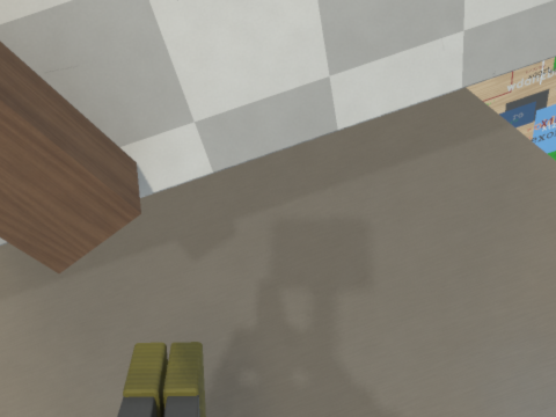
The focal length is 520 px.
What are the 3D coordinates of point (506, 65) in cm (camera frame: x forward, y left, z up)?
(22.3, -9.6, 6.0)

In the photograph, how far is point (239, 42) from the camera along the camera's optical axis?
18.5cm

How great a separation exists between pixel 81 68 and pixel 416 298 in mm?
395

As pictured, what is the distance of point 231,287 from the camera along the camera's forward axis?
54.6 centimetres

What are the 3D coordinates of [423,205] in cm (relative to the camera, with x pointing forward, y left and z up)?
(57.6, -15.9, 0.3)

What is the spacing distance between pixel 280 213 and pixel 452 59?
0.411m

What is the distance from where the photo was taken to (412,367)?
0.442m

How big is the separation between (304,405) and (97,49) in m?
0.352

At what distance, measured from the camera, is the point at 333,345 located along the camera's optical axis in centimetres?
47.2

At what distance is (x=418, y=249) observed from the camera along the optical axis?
533 millimetres

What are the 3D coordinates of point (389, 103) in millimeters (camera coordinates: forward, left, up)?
(219, -47, 44)

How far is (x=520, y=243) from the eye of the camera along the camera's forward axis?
51.3cm

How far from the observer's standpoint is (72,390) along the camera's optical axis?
1.610 feet

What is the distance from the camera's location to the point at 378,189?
0.610 m

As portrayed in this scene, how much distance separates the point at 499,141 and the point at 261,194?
0.290 m

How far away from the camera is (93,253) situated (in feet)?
2.072
